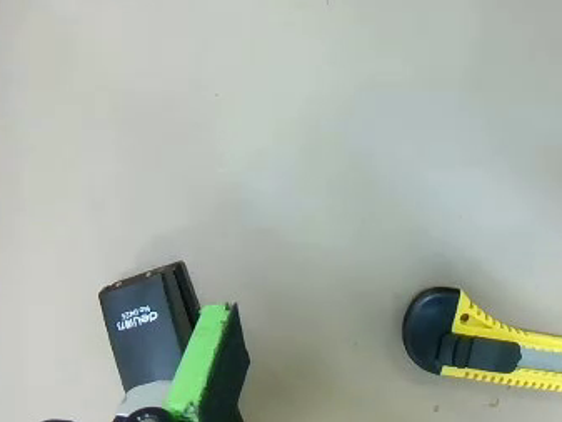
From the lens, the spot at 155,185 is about 25.4 cm away.
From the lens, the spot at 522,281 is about 24.8 cm away.
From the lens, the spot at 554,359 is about 24.3 cm away.
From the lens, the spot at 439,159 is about 25.0 cm away.
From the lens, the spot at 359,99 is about 25.2 cm away.
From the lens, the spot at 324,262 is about 25.1 cm away.
